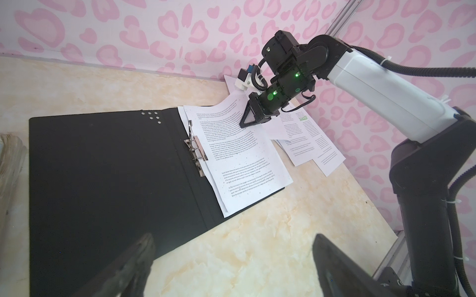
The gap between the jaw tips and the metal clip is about 34.0 cm.
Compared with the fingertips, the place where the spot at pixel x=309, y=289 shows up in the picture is lower.
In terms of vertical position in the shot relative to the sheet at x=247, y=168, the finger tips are further down.
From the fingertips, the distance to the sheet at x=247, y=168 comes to 36.0 cm.
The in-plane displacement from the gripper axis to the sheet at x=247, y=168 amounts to 4.5 cm right and 16.1 cm down.
